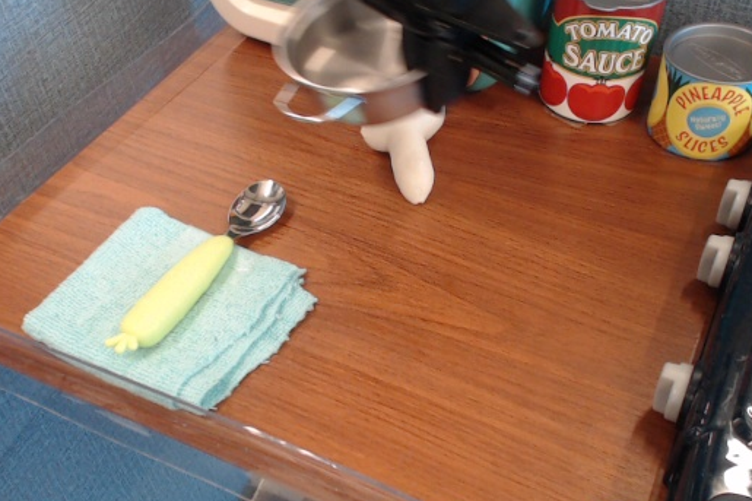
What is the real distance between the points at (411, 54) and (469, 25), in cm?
4.5
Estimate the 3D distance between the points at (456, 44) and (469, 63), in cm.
1.6
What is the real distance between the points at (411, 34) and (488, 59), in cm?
4.1
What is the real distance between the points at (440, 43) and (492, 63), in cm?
2.7
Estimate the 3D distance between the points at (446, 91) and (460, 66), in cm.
1.9
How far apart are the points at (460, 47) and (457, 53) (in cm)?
0.3
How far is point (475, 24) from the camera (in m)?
0.397
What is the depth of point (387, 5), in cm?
43.8
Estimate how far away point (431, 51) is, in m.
0.445
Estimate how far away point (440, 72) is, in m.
0.428
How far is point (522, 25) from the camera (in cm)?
39.5
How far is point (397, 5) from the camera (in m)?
0.434
